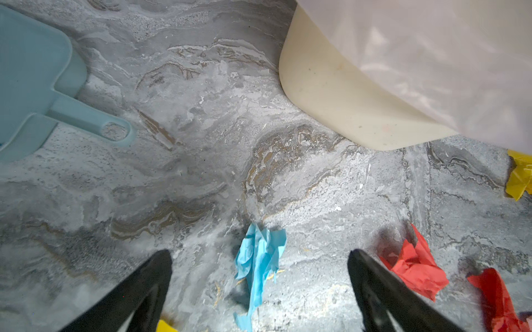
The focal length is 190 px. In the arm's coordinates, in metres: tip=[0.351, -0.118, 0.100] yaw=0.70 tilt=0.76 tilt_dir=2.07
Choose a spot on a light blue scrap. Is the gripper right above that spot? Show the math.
Light blue scrap: pixel (258, 267)
Where the gripper would land: (243, 241)
Gap right in the picture: about 0.012 m
Gap up in the picture: about -0.020 m
Picture right, in the arm's axes = (cos(yaw), sin(yaw)) = (cos(0.70), sin(0.70)) = (0.765, 0.644)
Picture up, in the arm's axes = (-sin(yaw), cos(yaw)) = (-0.644, 0.765)
Move = gap right * picture right + gap up * picture up = 0.012 * (0.765, 0.644) + (-0.020) * (-0.644, 0.765) = (0.022, -0.008) m
Goal = tip + move = (0.351, -0.118) + (0.022, -0.008) = (0.373, -0.126) m
Length of the move = sqrt(0.022^2 + (-0.008)^2) = 0.023 m
Lined up (within 0.02 m)? 0.023 >= 0.02, so no
